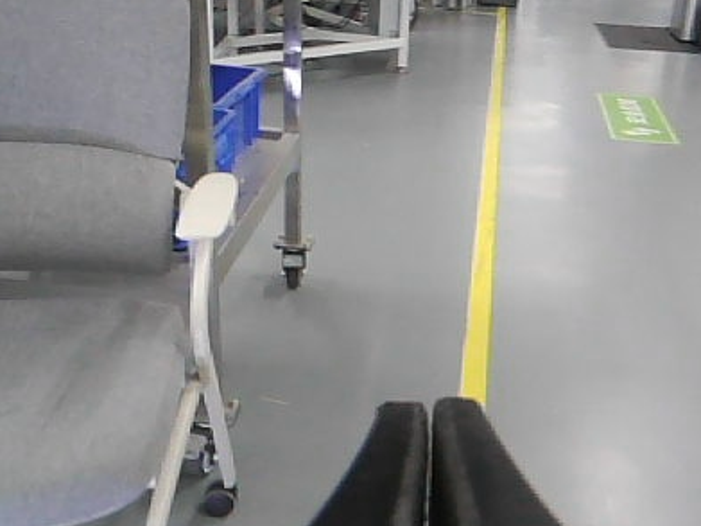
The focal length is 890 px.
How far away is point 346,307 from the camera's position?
2.193m

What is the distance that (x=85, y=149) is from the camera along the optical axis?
114.0 centimetres

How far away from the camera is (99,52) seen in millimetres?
1100

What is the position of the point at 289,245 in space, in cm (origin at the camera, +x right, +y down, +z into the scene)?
(-15.1, -4.6, 226.1)

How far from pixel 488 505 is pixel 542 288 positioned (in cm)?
232.4

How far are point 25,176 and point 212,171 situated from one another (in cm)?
23.4

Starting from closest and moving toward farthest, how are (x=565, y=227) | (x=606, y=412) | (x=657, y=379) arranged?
(x=606, y=412) → (x=657, y=379) → (x=565, y=227)

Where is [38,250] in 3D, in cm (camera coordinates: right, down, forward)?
(-39.2, -1.7, 117.1)

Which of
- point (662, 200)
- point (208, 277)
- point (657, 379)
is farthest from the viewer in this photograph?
point (662, 200)

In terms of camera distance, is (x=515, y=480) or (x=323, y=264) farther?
(x=323, y=264)

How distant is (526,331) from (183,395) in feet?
4.064

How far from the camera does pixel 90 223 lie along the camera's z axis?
1.149m

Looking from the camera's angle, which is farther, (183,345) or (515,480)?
(183,345)

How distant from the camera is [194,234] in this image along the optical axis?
1.037 meters

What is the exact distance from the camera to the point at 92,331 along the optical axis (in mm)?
1178

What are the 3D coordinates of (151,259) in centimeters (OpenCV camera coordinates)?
(-25.2, -0.5, 116.5)

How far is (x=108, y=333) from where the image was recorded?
1173mm

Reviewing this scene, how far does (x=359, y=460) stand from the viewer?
0.340 feet

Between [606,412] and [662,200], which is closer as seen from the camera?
[606,412]

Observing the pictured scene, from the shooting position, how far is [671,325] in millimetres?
2146

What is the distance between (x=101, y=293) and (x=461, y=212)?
1.719 metres

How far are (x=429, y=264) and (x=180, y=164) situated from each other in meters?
1.336

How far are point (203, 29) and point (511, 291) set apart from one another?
1396 mm
